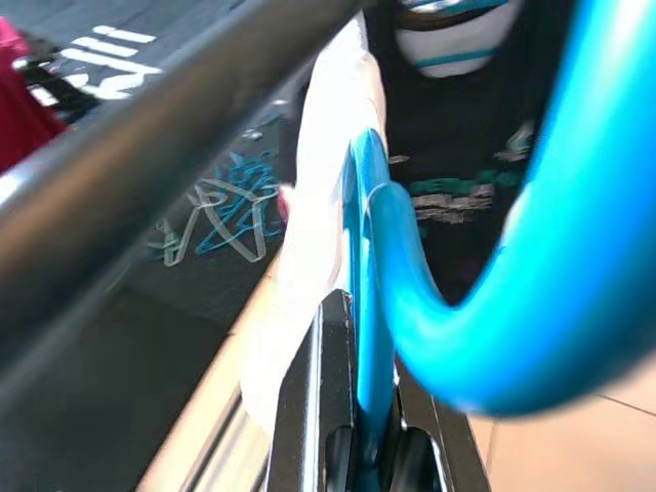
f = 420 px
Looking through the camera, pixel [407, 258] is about 6 cm away.
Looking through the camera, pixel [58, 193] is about 5 cm away.
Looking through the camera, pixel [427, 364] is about 5 cm away.
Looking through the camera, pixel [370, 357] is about 7 cm away.
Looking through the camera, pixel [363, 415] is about 7 cm away.
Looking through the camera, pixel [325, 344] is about 8 cm away.
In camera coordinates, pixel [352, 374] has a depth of 7 cm.
